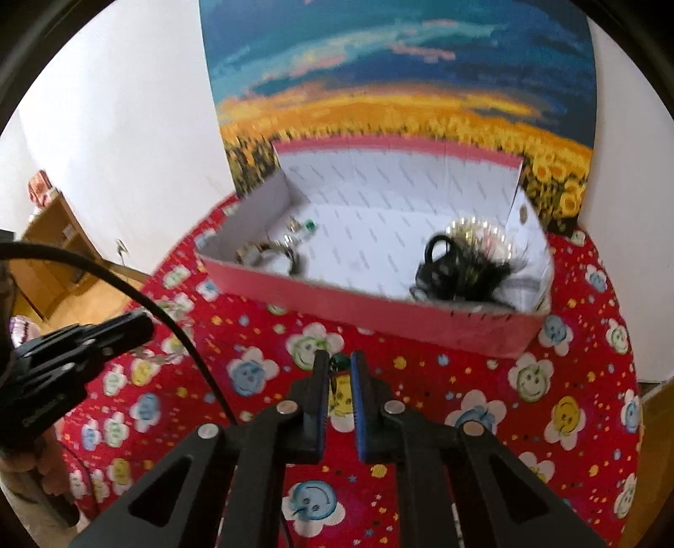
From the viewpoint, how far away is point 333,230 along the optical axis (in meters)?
0.277

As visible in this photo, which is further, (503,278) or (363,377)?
(503,278)

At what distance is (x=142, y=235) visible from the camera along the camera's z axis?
78.9 centimetres

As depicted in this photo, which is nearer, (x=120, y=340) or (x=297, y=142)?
(x=120, y=340)

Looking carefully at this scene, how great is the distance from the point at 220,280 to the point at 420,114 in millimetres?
266

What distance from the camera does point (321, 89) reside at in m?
0.233

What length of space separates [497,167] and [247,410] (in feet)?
0.983

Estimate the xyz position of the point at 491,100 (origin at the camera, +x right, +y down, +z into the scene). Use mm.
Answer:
(157, -196, 174)

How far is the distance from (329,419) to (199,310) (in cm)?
16.9

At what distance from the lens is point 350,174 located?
0.278 meters

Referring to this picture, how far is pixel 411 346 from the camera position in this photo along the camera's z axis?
0.577ft

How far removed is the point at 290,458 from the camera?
0.065 metres

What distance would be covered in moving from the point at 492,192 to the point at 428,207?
0.079 metres

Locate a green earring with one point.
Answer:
[339,361]

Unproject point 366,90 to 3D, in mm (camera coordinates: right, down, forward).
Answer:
(31, -221, 220)

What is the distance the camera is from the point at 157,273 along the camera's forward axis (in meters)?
0.294

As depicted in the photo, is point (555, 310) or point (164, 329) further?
point (164, 329)

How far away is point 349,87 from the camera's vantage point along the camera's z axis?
0.223 meters
